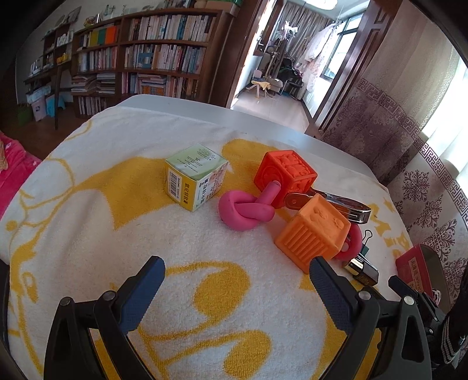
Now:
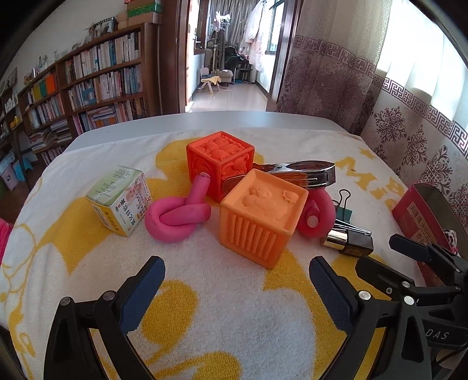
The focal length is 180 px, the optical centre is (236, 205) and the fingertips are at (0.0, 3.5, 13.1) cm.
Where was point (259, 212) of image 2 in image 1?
[320, 228]
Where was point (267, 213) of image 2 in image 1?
[325, 230]
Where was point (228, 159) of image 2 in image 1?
[299, 178]
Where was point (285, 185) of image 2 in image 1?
[337, 214]
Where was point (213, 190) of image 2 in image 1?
[278, 198]
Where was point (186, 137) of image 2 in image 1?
[250, 139]
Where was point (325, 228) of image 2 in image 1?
[351, 255]
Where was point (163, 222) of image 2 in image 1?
[237, 210]
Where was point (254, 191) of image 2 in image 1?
[318, 211]
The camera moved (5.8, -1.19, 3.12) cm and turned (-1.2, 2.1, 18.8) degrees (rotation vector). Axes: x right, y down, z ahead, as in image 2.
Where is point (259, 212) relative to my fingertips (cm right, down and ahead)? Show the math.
In image 1: (320, 228)
Lens distortion: too large to triangulate
Depth by eye ≈ 12.2 cm
Right of the camera = (x - centre x) * depth / focal length = (259 - 236) * 12.2 / 180 = 1.6 cm
Down from the camera = (y - centre y) * depth / focal length = (212 - 205) * 12.2 / 180 = 0.5 cm
Offset = (right, down, depth) - fingertips = (1.6, 0.5, 12.2) - (0.0, 3.5, 13.1) = (1.6, -3.0, -0.9) cm
Would closing now pinch that exact spot? no
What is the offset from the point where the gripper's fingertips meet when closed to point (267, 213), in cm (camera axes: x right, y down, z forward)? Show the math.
In image 1: (325, 230)
Lens distortion: too large to triangulate
Depth by eye ≈ 12.4 cm
Right of the camera = (x - centre x) * depth / focal length = (267 - 236) * 12.4 / 180 = 2.1 cm
Down from the camera = (y - centre y) * depth / focal length = (213 - 205) * 12.4 / 180 = 0.6 cm
Offset = (right, down, depth) - fingertips = (2.1, 0.6, 12.4) - (0.0, 3.5, 13.1) = (2.1, -2.9, -0.7) cm
Would closing now pinch that exact spot? no
